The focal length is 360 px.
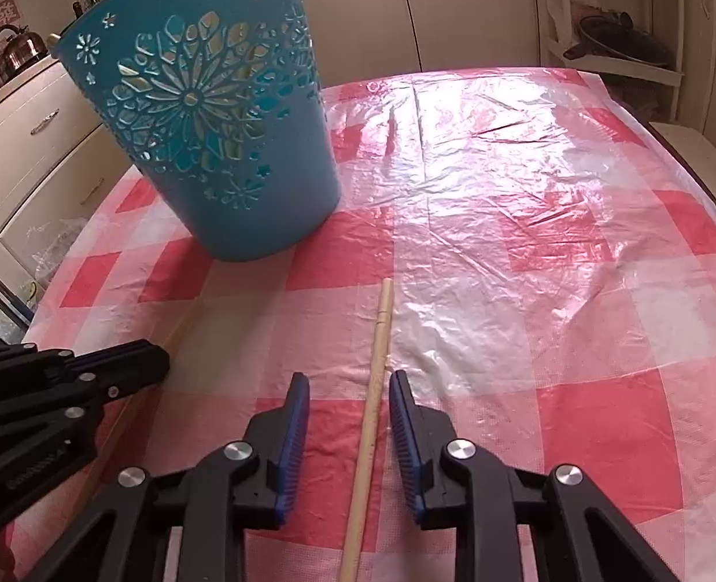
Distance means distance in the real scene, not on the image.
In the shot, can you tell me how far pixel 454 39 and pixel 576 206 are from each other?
951mm

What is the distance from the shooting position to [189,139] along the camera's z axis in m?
0.131

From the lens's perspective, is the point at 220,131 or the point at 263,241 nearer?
the point at 220,131

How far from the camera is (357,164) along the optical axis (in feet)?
0.768

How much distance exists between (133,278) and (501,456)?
0.246 metres

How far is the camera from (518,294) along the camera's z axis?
0.142 meters

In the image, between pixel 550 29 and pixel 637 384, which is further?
pixel 550 29

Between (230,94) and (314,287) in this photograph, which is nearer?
(230,94)

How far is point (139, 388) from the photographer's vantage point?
133 mm

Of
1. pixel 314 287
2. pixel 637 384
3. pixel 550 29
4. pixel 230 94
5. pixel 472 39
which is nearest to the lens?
pixel 637 384

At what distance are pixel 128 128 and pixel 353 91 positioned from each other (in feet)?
0.850

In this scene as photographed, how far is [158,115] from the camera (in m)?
0.118

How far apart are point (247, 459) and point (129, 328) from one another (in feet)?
0.539

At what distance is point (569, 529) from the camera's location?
0.048 metres

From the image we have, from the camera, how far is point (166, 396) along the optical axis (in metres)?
0.149

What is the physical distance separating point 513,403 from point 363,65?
110.4 centimetres

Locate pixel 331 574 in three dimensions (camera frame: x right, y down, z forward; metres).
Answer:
(-0.008, 0.093, 0.089)

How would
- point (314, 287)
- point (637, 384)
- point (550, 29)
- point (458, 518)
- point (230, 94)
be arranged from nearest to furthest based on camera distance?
point (458, 518)
point (637, 384)
point (230, 94)
point (314, 287)
point (550, 29)

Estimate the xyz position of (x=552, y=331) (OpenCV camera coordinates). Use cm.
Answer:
(7.7, 1.6, 12.6)

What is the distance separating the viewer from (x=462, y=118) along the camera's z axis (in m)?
0.246

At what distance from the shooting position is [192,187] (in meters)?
0.152

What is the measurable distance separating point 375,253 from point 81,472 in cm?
19.5

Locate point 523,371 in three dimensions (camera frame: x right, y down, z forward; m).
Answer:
(0.062, 0.030, 0.120)
